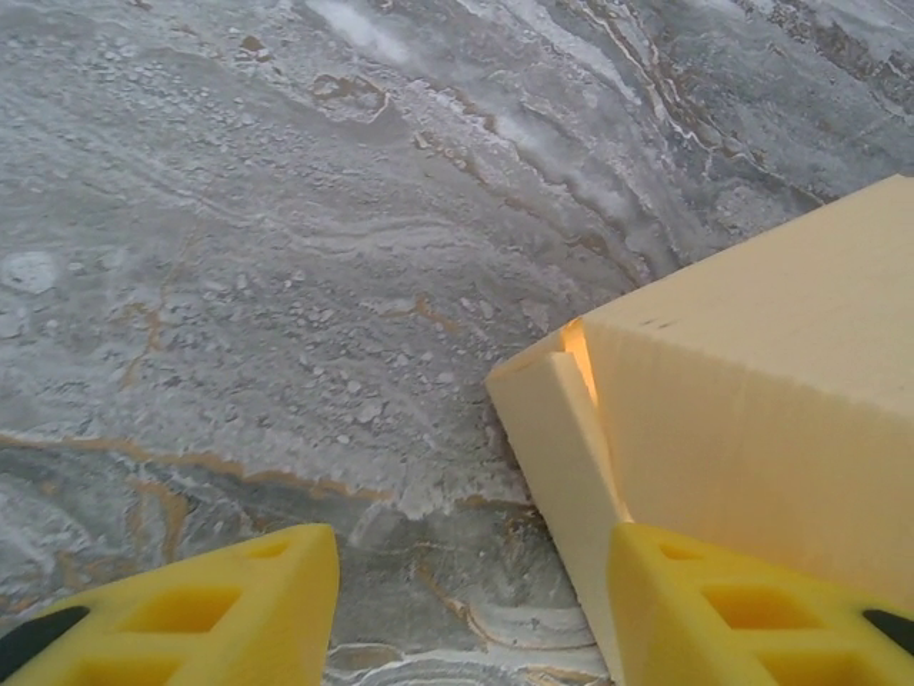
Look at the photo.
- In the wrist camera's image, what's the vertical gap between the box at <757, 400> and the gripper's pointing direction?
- Roughly 2.6 centimeters up.
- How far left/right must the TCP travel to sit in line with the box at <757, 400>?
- 4.5 centimeters right or so.
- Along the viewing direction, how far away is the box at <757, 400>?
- Roughly 8.7 centimeters.
